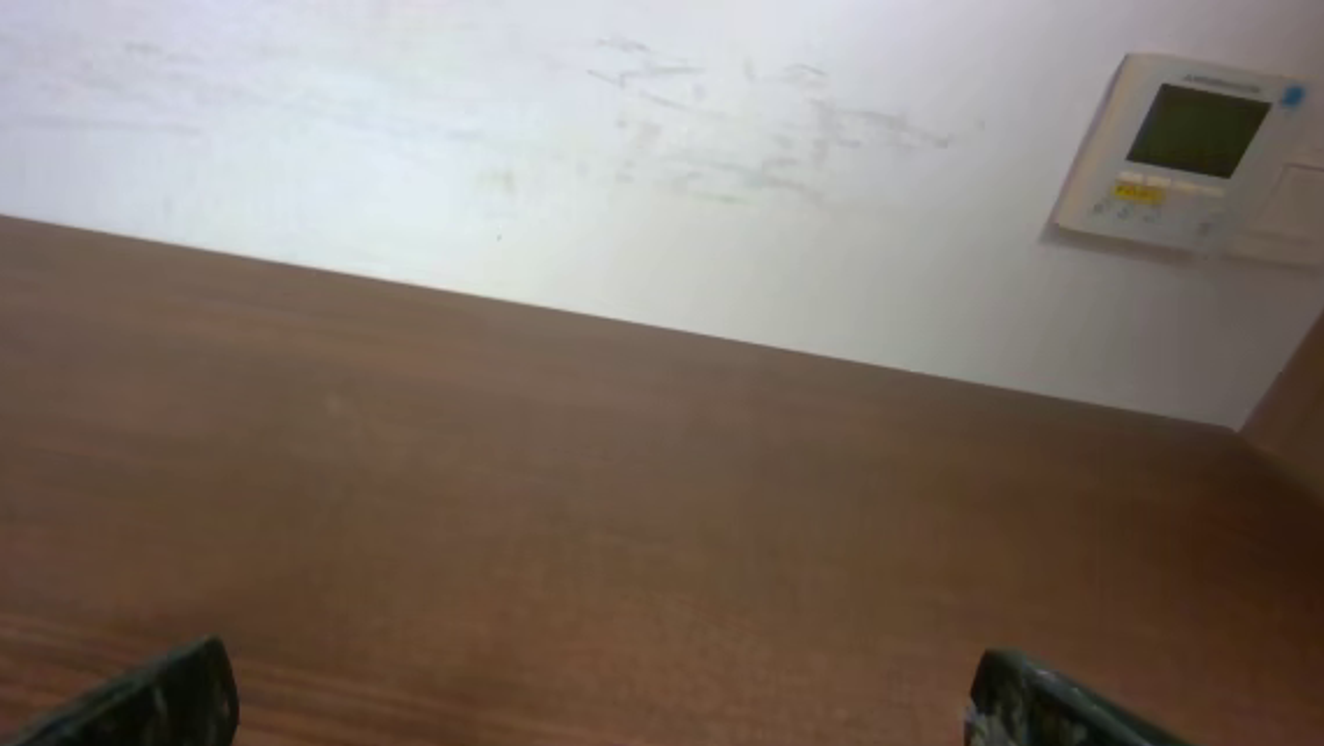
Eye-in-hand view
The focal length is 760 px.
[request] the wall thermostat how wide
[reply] 13.9 centimeters
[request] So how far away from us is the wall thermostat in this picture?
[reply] 52.4 centimeters
